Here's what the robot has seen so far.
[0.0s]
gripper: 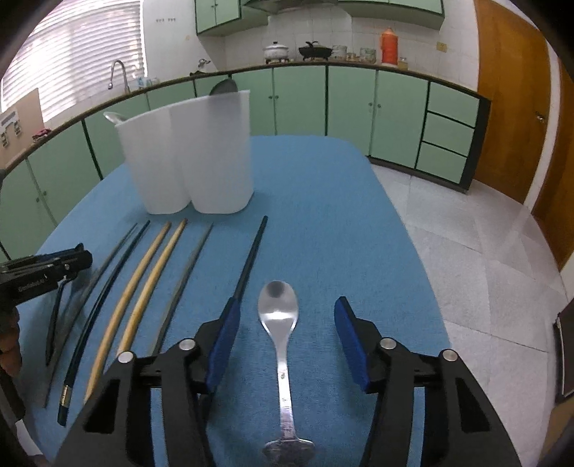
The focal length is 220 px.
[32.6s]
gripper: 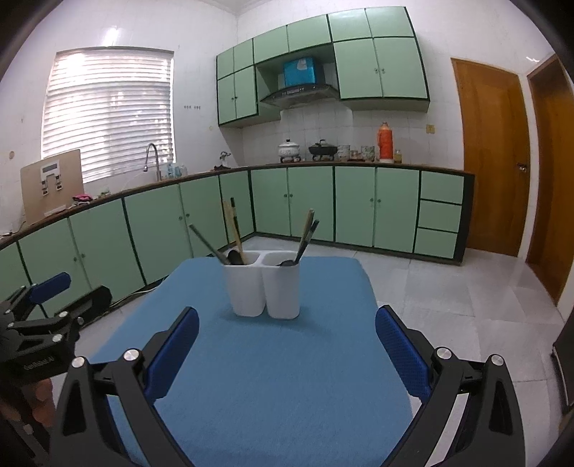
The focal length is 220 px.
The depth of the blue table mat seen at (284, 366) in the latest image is 32 cm.
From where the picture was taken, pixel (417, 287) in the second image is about 131 cm away.
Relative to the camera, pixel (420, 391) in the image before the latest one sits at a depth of 9 cm.
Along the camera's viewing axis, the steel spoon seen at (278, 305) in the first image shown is 14 cm out.
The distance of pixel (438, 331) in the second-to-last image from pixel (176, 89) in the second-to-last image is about 189 cm.
